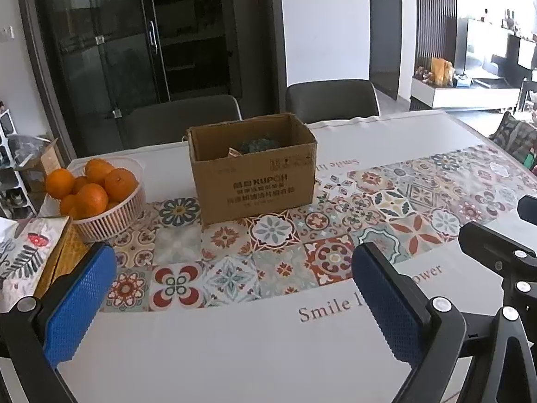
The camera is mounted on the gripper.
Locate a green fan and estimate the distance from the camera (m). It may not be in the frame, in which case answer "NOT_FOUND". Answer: NOT_FOUND
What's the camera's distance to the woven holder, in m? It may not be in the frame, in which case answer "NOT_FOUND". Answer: Around 0.406 meters.
